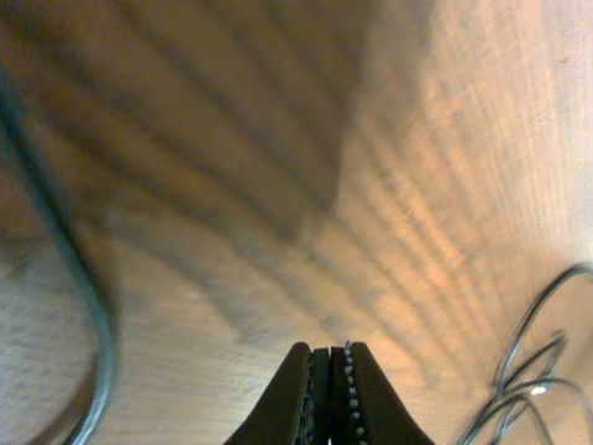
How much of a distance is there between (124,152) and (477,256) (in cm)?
16.4

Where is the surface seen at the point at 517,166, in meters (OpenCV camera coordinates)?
(0.095, -0.024, 0.165)

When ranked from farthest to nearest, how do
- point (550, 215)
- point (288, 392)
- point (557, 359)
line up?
point (557, 359) → point (550, 215) → point (288, 392)

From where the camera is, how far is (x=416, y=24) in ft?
0.325

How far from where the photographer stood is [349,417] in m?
0.073

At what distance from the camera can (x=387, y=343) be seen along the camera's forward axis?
177mm

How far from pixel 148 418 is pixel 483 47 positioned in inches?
5.77

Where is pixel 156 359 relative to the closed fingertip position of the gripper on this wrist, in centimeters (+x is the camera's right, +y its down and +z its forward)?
(-4.3, 0.2, 1.2)

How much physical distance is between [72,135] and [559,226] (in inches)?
10.14

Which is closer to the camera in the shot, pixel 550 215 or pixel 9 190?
pixel 9 190

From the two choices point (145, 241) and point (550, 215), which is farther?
point (550, 215)

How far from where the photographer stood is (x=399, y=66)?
4.05 inches

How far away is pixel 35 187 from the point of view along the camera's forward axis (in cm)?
7.2

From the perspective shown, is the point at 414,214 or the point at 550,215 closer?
the point at 414,214

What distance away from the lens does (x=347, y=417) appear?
0.073m

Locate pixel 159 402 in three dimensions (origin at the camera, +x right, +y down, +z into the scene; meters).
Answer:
(-0.038, 0.051, 0.116)

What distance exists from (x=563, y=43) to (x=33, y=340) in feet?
0.608

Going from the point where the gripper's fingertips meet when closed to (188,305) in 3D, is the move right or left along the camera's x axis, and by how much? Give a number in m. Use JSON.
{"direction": "left", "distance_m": 0.034}

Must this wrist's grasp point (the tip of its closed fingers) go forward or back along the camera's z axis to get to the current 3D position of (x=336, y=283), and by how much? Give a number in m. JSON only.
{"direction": "forward", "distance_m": 0.039}

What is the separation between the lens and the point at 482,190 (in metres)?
0.159

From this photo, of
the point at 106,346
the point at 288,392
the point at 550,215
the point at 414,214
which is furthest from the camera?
the point at 550,215

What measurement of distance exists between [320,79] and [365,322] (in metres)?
0.099

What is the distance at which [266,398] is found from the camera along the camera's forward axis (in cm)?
6.8

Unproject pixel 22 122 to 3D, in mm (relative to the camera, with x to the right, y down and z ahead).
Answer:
(-43, -16, 67)

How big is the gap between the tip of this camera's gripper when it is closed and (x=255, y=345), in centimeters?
3.8

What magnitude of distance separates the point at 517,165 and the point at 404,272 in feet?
0.226

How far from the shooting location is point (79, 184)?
76mm
